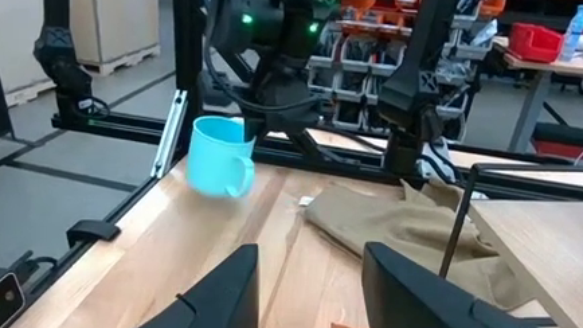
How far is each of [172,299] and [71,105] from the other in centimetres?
50.2

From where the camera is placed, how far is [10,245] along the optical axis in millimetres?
1734

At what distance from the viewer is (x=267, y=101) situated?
0.526 meters

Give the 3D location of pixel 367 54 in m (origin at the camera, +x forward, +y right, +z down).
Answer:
(2.214, 0.373, -0.543)

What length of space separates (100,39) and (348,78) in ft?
7.820

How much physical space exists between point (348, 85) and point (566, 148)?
1258mm

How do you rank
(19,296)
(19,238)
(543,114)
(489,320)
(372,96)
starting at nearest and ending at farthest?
(489,320) → (19,296) → (19,238) → (372,96) → (543,114)

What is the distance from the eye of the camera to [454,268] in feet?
1.643

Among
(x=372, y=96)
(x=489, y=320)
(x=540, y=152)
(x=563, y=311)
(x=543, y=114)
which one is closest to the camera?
(x=489, y=320)

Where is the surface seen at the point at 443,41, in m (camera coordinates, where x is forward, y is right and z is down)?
(0.631, 0.213, -0.172)

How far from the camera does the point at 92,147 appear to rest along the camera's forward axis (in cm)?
265.0

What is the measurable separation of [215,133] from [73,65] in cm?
33.5

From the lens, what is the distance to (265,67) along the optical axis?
20.34 inches

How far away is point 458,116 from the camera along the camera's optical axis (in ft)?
7.159

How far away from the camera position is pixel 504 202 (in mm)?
386

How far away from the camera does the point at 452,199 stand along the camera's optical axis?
63.3cm

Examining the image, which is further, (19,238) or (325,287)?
(19,238)

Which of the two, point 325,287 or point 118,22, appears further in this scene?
point 118,22

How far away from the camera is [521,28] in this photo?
6.916ft

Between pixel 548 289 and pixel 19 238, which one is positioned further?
pixel 19 238

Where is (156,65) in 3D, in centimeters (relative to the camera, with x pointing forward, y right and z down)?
(420.0, -132.0, -95.9)

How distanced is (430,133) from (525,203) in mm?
285

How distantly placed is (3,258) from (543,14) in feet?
13.597
